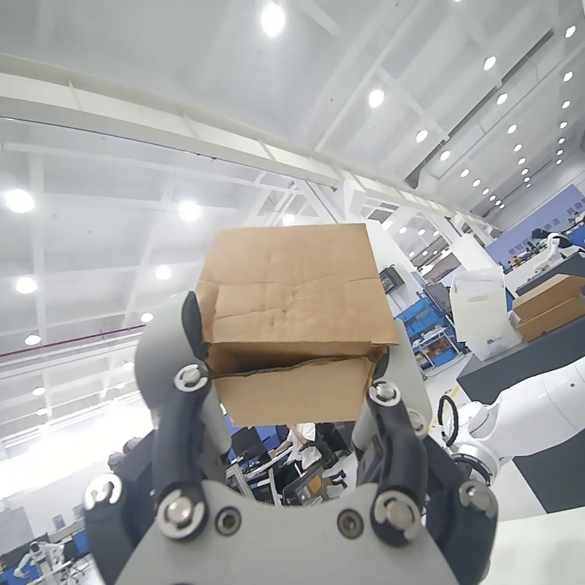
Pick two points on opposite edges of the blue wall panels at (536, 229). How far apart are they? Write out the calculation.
Real size ≈ 240.5 cm
Opposite edges: (494, 260), (584, 196)
Size in the image = √((584 − 494)² + (260 − 196)²) = 110 px
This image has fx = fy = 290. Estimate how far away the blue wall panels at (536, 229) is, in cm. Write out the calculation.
Depth = focal length × real size / size in the image = 290 × 240.5 / 110 = 634.0 cm
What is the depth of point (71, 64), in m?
3.527
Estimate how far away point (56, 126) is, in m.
3.794
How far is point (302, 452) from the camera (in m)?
3.441
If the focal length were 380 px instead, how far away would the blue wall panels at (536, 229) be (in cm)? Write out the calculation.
Depth = focal length × real size / size in the image = 380 × 240.5 / 110 = 830.8 cm
